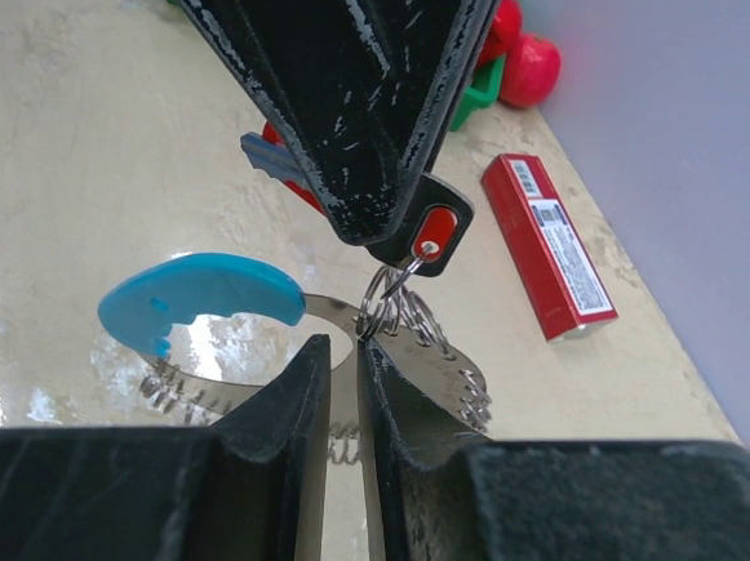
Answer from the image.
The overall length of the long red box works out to 18.9 centimetres.
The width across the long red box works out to 6.2 centimetres.
